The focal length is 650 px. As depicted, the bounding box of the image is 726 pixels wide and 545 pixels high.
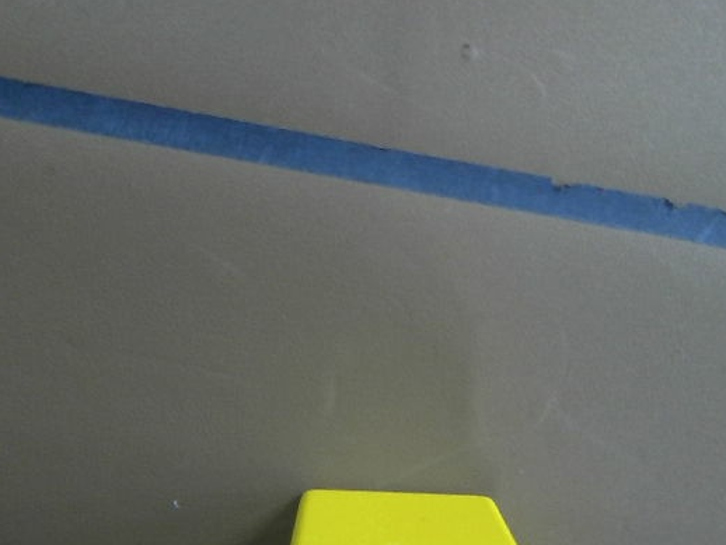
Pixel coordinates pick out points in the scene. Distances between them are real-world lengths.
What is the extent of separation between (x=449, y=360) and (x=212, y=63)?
9.6 cm

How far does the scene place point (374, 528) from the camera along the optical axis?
0.476ft

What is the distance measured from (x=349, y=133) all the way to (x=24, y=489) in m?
0.121

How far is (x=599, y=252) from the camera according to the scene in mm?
169

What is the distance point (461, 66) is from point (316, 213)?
5.3cm

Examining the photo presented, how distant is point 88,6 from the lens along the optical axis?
0.162 metres

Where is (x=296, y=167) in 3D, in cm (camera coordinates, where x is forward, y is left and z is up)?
(16.5, 1.7, 2.7)

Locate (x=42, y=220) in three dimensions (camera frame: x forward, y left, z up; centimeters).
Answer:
(16.3, 7.9, 1.3)

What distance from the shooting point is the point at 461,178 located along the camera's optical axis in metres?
0.167

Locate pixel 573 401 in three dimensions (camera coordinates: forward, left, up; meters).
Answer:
(0.170, -0.055, -0.034)

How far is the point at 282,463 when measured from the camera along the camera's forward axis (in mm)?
167

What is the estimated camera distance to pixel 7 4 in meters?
0.162

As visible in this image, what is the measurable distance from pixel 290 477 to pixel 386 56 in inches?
4.33

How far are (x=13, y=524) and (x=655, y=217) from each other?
181 mm

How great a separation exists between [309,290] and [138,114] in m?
0.061

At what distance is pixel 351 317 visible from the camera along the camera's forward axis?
0.167 metres

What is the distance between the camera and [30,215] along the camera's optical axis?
16.3 cm

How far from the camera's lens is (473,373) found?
0.552ft
